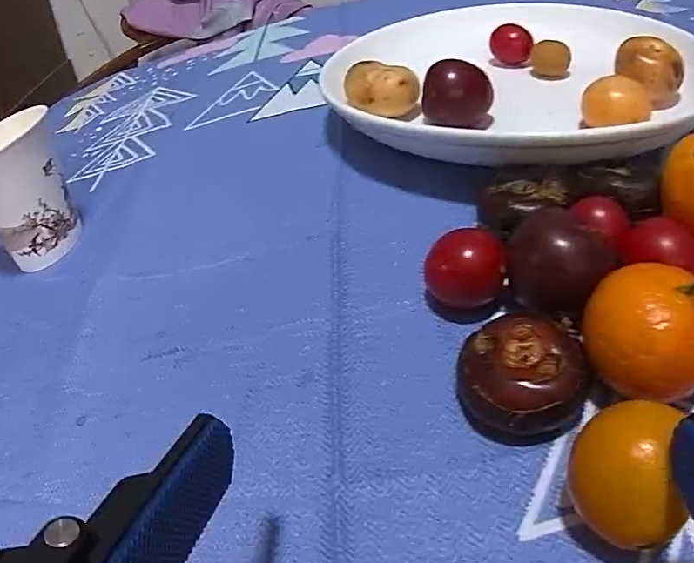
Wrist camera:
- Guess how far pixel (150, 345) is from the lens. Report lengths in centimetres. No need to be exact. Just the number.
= 22
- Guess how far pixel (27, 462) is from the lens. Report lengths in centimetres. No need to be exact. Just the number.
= 18
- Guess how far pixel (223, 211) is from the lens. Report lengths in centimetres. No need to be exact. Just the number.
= 29
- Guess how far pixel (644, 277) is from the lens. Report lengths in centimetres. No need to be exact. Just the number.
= 14
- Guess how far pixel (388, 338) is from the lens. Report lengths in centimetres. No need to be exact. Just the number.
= 20
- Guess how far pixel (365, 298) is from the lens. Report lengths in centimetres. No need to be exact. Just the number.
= 21
